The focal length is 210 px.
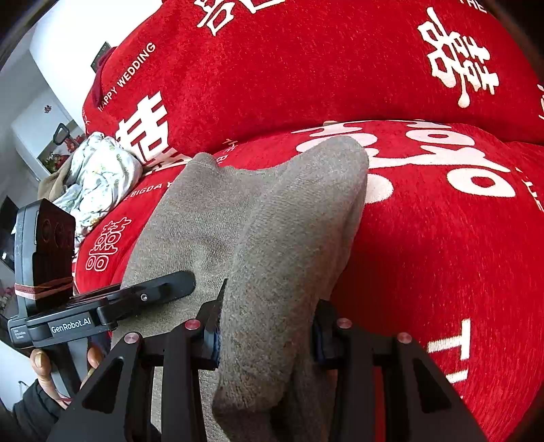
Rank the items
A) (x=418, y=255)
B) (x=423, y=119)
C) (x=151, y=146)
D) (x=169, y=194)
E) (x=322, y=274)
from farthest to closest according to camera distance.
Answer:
(x=151, y=146) → (x=423, y=119) → (x=169, y=194) → (x=418, y=255) → (x=322, y=274)

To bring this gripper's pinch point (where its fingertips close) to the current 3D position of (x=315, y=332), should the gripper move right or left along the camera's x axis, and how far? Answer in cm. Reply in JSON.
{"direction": "right", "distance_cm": 2.0}

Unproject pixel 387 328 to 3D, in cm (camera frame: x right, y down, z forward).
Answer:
(8.6, 6.8, 12.0)

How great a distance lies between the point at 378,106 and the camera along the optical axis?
0.963ft

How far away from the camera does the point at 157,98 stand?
470 mm

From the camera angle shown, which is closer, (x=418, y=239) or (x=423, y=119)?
(x=418, y=239)

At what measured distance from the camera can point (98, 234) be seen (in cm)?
51.3

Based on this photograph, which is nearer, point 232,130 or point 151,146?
point 232,130

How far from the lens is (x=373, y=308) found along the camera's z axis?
0.435ft

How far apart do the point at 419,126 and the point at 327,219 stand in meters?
0.37

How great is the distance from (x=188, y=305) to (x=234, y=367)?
7.5 centimetres

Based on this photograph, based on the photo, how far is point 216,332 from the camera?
0.08 m

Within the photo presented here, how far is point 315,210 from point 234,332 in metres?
0.06

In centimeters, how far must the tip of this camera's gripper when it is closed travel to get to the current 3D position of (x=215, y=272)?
3.9

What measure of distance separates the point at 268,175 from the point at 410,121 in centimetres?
34.2

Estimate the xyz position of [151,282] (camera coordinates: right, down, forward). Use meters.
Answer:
(-0.080, 0.034, 0.126)

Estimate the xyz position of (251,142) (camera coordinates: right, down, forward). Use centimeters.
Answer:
(-3.7, -21.4, 46.6)

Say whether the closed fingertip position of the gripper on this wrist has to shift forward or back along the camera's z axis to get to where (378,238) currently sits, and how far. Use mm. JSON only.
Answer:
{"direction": "forward", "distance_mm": 37}

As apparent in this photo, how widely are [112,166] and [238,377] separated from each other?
77.6 cm

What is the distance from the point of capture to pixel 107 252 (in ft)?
1.37

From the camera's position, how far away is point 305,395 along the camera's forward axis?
0.07 meters

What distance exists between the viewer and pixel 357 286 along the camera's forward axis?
0.15 metres

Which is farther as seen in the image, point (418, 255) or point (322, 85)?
point (322, 85)

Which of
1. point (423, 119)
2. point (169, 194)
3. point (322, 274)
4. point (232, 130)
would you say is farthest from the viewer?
point (232, 130)

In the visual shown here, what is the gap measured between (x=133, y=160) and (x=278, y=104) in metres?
0.55

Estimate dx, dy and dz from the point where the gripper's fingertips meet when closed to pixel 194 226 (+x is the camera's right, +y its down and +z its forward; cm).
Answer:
(-6.2, -4.2, 4.0)

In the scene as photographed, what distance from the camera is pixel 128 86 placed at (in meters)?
0.47
